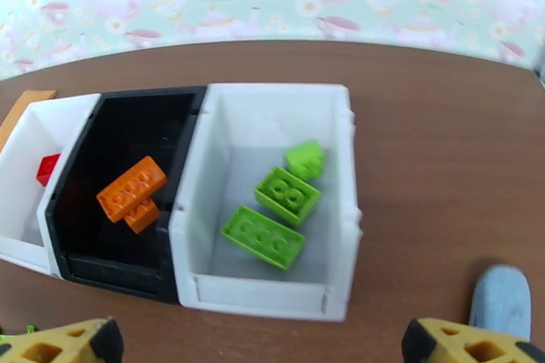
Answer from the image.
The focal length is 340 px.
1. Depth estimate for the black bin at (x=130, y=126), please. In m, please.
0.326
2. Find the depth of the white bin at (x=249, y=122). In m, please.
0.308
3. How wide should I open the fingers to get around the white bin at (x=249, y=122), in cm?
12.0
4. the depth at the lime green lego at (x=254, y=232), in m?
0.276
